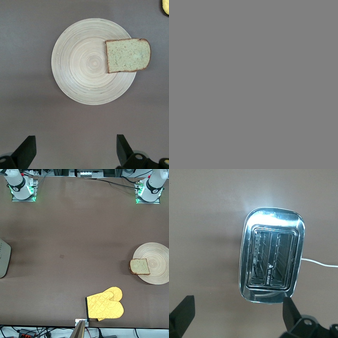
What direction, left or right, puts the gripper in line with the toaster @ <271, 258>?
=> right
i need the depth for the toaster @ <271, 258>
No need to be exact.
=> 38 centimeters
